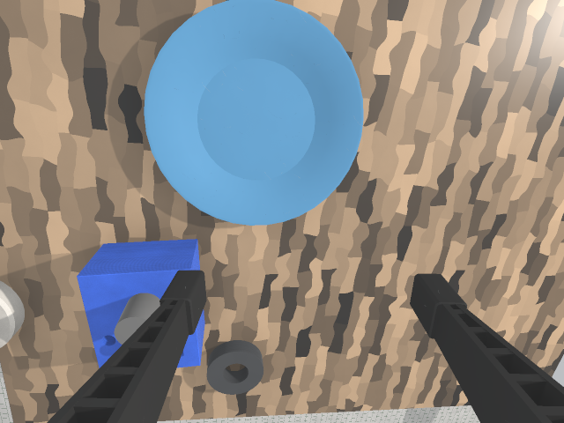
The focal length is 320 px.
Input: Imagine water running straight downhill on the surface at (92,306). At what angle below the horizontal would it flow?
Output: 0 deg
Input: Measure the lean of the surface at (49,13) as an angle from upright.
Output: 90 deg
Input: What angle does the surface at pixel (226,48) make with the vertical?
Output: 68 deg
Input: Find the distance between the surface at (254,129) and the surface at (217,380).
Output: 30 cm
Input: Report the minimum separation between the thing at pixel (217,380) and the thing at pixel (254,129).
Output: 17 cm
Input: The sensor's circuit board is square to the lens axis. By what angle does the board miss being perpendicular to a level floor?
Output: 68 deg
